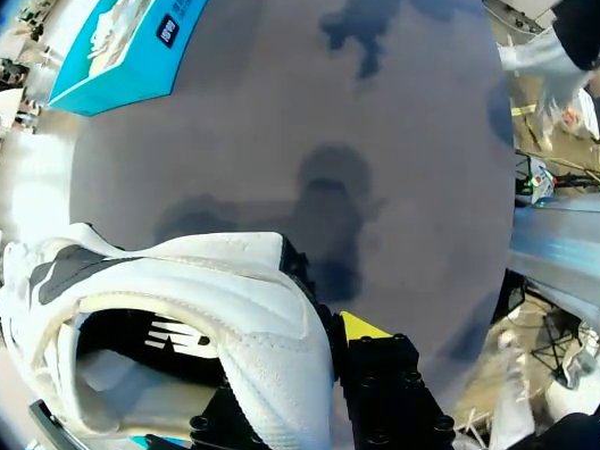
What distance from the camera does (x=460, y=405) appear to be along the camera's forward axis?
1.162m

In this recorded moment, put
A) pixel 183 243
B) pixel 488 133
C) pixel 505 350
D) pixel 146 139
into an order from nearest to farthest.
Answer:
pixel 183 243 → pixel 488 133 → pixel 146 139 → pixel 505 350

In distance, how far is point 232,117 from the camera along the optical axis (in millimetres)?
341

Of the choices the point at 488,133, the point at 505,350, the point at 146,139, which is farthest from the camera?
the point at 505,350

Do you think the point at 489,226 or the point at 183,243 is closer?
the point at 183,243

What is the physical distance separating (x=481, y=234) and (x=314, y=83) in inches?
14.56

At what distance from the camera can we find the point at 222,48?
0.332m

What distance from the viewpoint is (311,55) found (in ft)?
1.052

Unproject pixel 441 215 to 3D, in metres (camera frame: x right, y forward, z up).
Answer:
(0.217, 0.325, 0.014)

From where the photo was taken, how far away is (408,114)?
1.037 feet

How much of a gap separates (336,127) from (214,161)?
0.634 feet

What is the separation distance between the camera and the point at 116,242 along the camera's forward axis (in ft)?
1.249

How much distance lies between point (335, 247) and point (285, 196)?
0.338ft

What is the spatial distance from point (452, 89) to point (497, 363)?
6.313ft

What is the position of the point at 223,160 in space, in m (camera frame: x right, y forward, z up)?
(-0.119, 0.348, 0.097)

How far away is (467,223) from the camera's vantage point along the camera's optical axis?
1.054ft

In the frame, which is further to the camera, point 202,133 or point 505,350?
point 505,350

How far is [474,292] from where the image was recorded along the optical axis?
0.329 metres

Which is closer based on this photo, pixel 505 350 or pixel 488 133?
pixel 488 133

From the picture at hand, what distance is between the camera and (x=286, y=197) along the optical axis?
0.344 meters

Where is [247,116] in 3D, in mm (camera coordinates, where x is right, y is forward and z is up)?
(-84, 339, 166)

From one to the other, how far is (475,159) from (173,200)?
0.508 m

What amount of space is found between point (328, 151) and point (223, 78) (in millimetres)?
223
